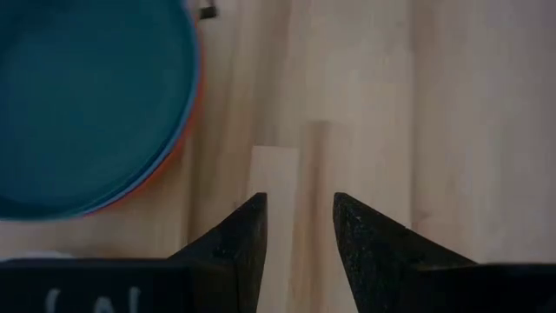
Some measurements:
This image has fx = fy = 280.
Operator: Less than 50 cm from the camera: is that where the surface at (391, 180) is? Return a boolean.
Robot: true
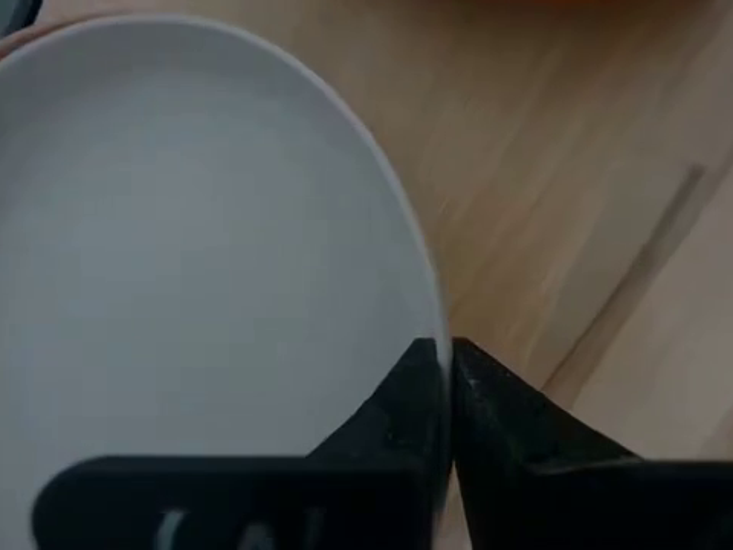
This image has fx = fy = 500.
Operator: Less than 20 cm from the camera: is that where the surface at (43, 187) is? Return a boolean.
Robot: true
